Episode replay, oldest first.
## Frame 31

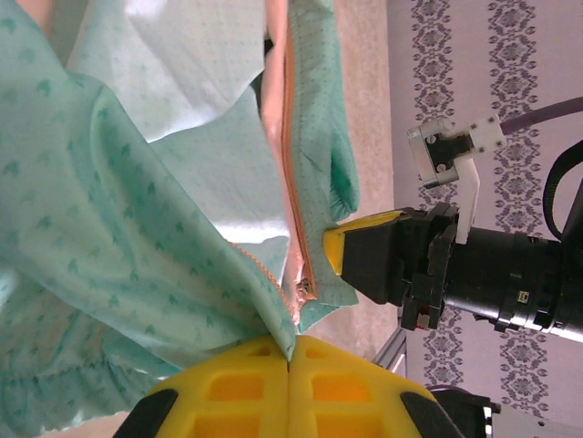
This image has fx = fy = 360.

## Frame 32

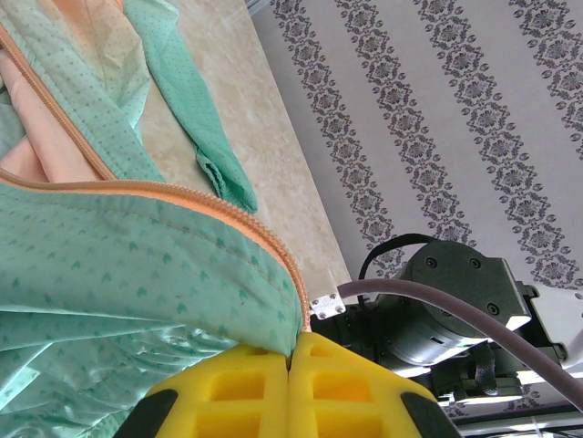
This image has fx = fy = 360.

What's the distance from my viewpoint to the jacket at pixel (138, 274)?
It's 8.5 cm away.
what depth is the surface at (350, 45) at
It's 75.0 cm away.
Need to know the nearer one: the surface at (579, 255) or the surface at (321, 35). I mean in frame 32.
The surface at (579, 255) is in front.
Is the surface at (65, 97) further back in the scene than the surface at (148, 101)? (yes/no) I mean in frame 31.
No.
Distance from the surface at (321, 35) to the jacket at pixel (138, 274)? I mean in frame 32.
Looks like 81.5 cm.
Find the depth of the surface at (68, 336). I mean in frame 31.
About 11.6 cm from the camera.
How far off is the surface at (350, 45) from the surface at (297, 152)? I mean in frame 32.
About 26.1 cm, straight-line.
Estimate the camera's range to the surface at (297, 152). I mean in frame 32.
About 72.0 cm from the camera.
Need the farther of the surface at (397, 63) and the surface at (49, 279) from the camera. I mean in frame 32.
The surface at (397, 63) sits farther back.
